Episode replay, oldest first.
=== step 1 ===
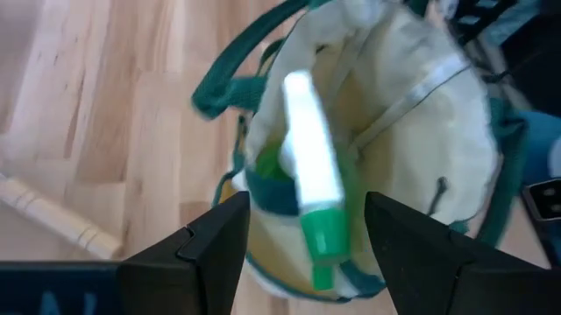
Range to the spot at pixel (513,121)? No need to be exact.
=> 181 millimeters
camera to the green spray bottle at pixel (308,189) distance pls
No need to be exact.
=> 99 millimeters
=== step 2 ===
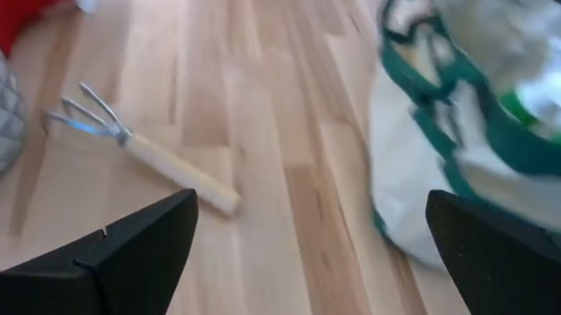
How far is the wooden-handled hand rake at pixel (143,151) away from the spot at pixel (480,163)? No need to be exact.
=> 218 millimeters
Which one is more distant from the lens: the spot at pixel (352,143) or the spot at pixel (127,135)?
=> The spot at pixel (352,143)
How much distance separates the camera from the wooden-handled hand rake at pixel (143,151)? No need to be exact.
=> 237 millimeters
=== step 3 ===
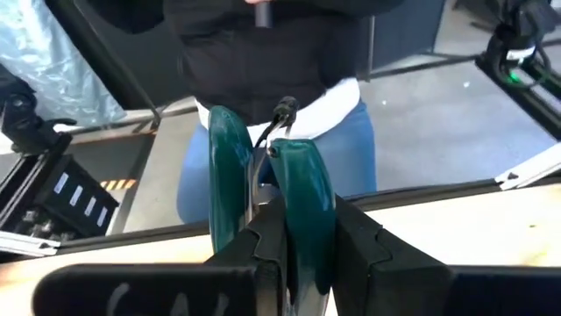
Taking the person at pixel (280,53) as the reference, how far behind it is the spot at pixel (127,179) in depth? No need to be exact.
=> 1011 millimeters
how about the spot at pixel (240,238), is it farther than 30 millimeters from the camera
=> Yes
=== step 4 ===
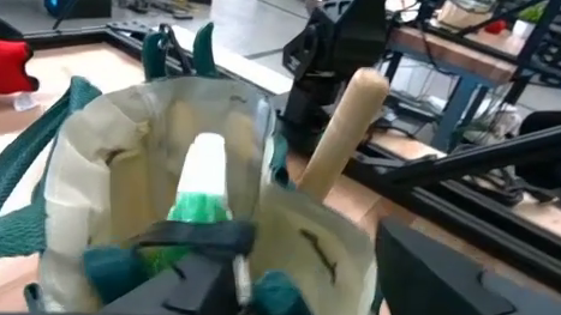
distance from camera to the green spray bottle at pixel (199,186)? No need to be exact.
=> 125 millimeters
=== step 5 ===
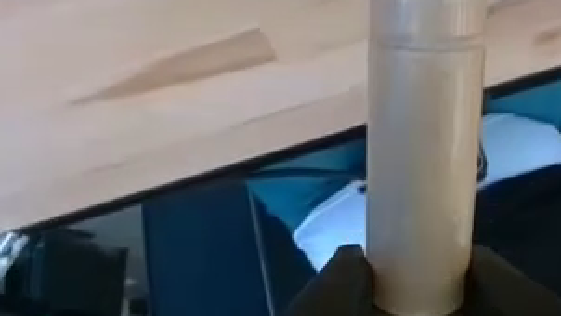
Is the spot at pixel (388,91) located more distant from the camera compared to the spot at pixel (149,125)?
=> No
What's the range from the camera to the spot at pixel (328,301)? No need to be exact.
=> 77 millimeters
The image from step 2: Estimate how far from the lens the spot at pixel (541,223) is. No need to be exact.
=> 175 millimeters
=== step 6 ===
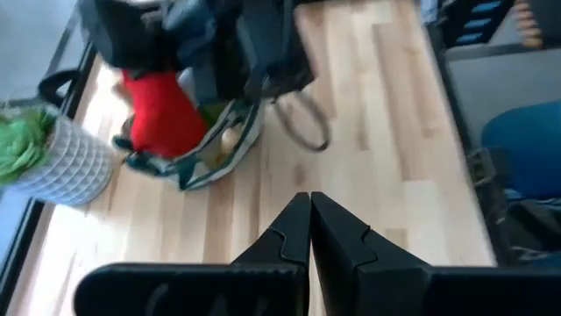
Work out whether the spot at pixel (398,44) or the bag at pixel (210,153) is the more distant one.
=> The spot at pixel (398,44)
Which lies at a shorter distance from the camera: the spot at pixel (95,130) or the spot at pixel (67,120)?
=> The spot at pixel (67,120)
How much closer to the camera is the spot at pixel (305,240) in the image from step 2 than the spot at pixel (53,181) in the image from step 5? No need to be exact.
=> 156 millimeters
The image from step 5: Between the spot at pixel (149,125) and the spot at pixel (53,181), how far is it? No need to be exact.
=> 89 millimeters
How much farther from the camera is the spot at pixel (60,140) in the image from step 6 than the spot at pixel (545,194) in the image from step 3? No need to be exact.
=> 65 millimeters
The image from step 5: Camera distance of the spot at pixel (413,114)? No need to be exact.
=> 82 millimeters
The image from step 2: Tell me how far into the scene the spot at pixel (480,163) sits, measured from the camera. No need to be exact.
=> 168 millimeters
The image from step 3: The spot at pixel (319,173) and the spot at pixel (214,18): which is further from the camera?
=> The spot at pixel (214,18)
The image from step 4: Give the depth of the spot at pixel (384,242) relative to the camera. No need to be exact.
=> 93 millimeters
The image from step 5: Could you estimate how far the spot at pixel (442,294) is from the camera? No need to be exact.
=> 89 millimeters
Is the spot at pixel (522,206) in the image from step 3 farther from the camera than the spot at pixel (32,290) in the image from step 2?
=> Yes
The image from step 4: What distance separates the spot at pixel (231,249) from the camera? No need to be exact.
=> 81 millimeters
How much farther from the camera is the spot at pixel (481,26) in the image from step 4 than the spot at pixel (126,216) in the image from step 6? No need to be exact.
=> 924 millimeters
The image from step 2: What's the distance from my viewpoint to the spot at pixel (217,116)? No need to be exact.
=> 298 millimeters
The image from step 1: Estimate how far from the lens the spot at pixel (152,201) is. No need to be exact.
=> 245 millimeters
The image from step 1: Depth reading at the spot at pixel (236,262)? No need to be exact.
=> 88 millimeters
